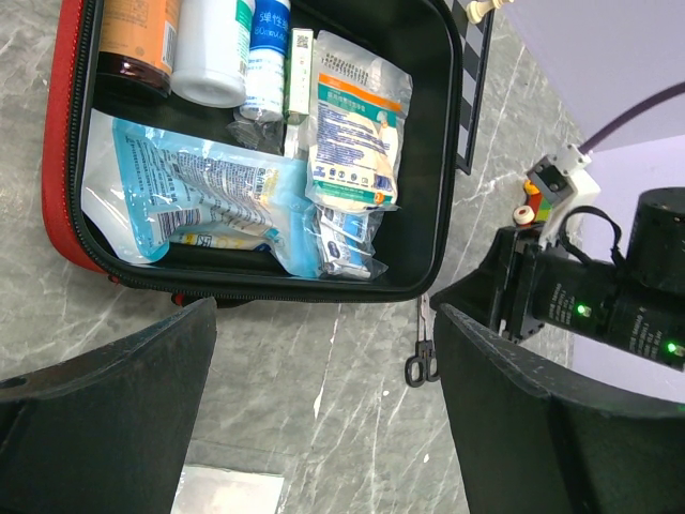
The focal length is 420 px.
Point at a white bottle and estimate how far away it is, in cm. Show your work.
Position in the image: (215, 27)
Opposite edges: (176, 48), (248, 55)
Size in the image = √((248 − 176)² + (55 − 48)²) = 72 px
Real size ≈ 4.1 cm
Distance from the camera = focal length × real size / size in the image = 420 × 4.1 / 72 = 23.9 cm
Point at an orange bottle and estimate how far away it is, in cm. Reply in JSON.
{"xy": [139, 27], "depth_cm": 21.3}
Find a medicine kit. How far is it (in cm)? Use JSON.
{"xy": [172, 193], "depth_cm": 23.7}
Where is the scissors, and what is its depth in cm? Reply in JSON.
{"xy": [422, 366], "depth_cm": 45.5}
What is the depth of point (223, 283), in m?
0.21
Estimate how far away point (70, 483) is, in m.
0.07
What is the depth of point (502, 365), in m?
0.09
